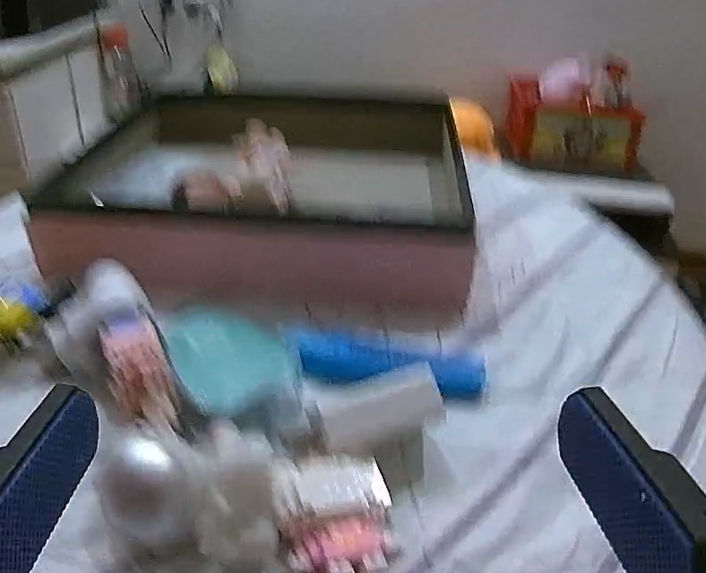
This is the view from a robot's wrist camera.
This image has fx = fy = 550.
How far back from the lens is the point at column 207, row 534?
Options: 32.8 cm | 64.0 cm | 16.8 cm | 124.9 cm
16.8 cm
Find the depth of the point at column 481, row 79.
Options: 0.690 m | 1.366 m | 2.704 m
1.366 m
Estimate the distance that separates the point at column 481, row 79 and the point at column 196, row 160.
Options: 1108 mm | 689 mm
1108 mm
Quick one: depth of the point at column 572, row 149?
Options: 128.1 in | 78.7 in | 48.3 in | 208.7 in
48.3 in
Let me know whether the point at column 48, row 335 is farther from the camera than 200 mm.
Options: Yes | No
Yes
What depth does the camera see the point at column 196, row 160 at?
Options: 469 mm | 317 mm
469 mm
